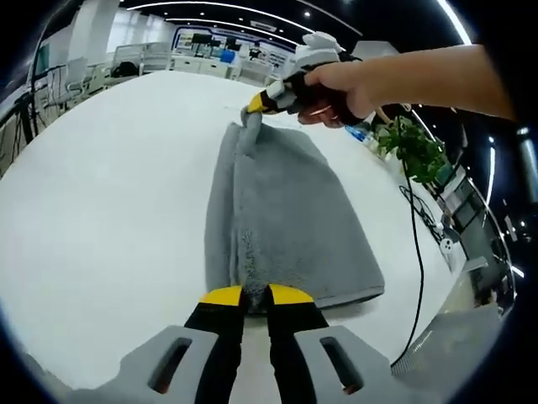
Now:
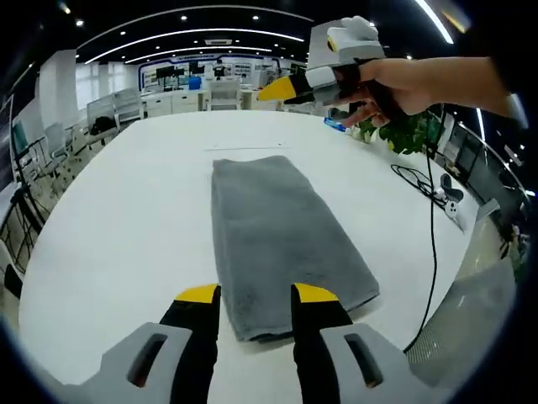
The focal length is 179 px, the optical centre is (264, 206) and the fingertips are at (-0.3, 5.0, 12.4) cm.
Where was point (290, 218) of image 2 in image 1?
[306, 190]
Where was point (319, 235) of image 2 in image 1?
[332, 213]
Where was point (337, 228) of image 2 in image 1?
[350, 211]
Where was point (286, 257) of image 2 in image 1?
[299, 225]
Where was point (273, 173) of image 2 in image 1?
[294, 144]
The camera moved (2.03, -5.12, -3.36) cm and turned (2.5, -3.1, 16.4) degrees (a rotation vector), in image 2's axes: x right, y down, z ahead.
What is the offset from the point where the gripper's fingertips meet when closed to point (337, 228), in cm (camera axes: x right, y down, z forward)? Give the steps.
Same point in image 1: (350, 211)
Lens distortion: too large to triangulate
Estimated depth ≈ 25.7 cm
Right of the camera ≈ 11.2 cm
Down from the camera ≈ 3.4 cm
Offset = (right, down, depth) − fingertips = (11.2, 3.4, 25.7) − (-0.3, 5.0, 12.4) = (11.5, -1.6, 13.3) cm
Would closing now pinch that exact spot? no
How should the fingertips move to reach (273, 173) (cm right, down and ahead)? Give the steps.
Same point in image 1: (294, 144)
Lens distortion: too large to triangulate
Estimated depth ≈ 36.5 cm
Right of the camera = (x − centre x) × depth ÷ focal length = (273 − 264) × 36.5 ÷ 179 = 1.8 cm
Down from the camera = (y − centre y) × depth ÷ focal length = (173 − 206) × 36.5 ÷ 179 = -6.7 cm
Offset = (right, down, depth) − fingertips = (1.8, -6.7, 36.5) − (-0.3, 5.0, 12.4) = (2.1, -11.7, 24.1) cm
Would closing now pinch that exact spot? no
